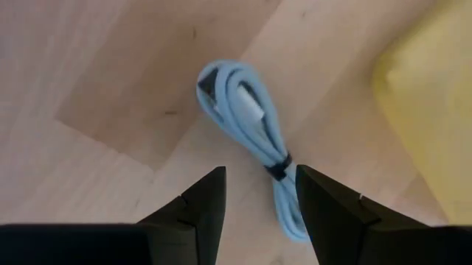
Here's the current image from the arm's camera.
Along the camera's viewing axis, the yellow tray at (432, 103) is fifteen centimetres out.
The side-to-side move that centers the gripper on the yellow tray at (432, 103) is eleven centimetres to the right.
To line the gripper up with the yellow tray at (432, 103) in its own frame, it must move two centimetres up.
